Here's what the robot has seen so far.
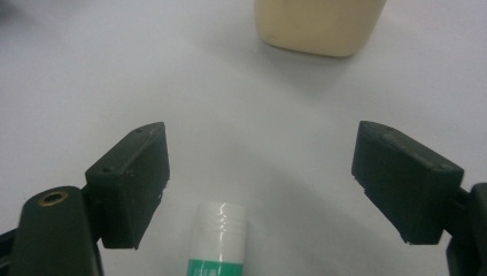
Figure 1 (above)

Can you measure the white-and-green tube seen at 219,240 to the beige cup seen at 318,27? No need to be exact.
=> Estimated: 14 centimetres.
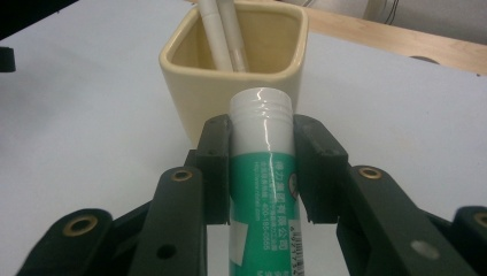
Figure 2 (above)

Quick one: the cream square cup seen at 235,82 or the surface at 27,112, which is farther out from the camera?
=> The surface at 27,112 is deeper.
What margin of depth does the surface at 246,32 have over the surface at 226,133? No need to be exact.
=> Depth difference is 9 centimetres.
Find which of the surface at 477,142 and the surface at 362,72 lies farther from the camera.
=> The surface at 362,72, by depth.
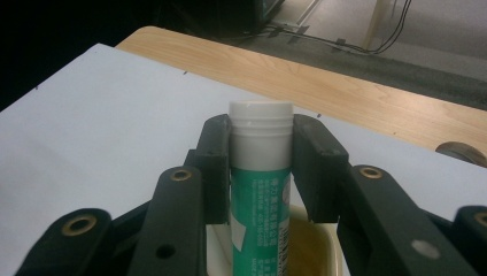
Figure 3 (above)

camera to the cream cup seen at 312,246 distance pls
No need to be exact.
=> Roughly 13 centimetres from the viewpoint.
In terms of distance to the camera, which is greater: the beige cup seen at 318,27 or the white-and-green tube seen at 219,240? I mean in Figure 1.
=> The beige cup sits farther back.
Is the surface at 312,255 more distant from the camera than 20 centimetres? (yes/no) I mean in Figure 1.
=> no
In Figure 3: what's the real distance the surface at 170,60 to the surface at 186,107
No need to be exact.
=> Somewhere around 14 centimetres.
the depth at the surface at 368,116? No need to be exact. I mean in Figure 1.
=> 16 centimetres from the camera.
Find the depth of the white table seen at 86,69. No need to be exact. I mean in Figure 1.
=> Roughly 20 centimetres.
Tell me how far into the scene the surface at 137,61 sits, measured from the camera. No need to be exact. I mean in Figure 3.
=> Its depth is about 39 centimetres.
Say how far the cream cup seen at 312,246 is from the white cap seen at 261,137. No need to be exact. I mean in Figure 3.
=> Roughly 7 centimetres in a straight line.
